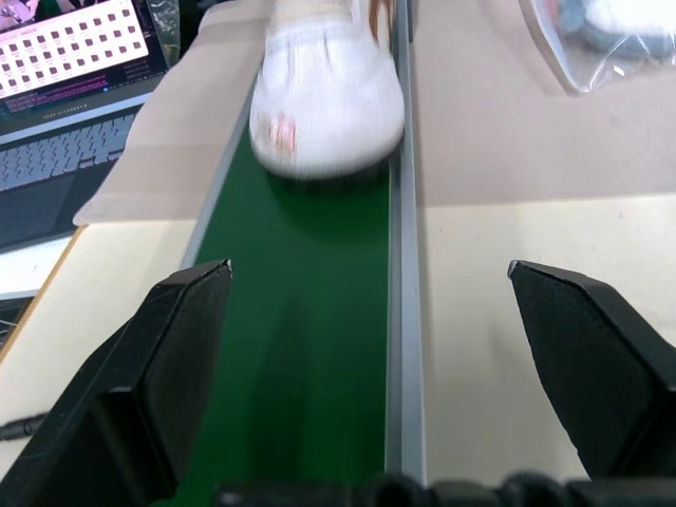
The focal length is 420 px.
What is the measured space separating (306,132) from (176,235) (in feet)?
0.452

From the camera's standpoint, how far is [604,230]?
216mm

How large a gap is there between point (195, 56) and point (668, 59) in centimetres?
42.1

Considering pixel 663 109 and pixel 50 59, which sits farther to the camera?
pixel 50 59

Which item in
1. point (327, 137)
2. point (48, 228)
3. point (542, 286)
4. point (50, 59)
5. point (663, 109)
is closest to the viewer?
point (542, 286)

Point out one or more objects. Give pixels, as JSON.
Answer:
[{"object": "shoe", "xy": [326, 95]}]

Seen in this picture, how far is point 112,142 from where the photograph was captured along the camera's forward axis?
51.0 centimetres

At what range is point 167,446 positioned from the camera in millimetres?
65

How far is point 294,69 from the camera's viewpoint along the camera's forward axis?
192 millimetres

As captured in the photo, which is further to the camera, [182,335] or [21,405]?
[21,405]

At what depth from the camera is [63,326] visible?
239mm

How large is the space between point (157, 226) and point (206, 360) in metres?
0.222

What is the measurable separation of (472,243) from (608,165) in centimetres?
10.3

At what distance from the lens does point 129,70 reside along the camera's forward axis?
55.6 cm

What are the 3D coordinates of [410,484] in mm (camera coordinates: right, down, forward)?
(10, 30, 53)

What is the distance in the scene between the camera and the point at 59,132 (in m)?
0.549

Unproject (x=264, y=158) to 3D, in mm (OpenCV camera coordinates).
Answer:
(-30, -41, 178)

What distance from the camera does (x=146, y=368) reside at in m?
0.061
